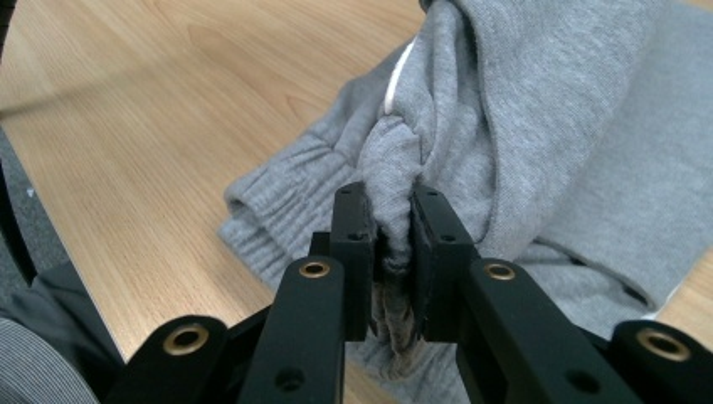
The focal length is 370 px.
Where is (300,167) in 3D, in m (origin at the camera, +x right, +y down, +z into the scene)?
(-0.026, -0.016, 0.172)

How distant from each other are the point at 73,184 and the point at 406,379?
19.3 cm

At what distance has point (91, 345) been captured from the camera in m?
0.227

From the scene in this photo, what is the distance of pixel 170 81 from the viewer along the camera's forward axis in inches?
9.55

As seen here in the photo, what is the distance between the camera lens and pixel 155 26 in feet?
0.941

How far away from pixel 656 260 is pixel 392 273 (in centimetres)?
13.9

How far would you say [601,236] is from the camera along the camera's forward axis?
0.164 meters

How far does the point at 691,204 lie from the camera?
17.5 centimetres

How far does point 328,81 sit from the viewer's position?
0.786 ft

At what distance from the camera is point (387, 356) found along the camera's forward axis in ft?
0.355

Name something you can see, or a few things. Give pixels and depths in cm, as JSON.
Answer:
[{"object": "ribbed cuff", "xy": [278, 209], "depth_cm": 16.2}]

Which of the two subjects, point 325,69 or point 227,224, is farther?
point 325,69

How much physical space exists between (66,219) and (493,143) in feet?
0.654

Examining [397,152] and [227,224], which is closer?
[397,152]

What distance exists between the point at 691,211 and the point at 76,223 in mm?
296

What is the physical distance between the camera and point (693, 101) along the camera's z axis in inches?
8.62

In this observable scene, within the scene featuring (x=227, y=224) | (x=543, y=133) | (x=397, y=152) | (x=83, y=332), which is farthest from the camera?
(x=83, y=332)

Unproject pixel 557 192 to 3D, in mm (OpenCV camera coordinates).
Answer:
(77, -3, 138)
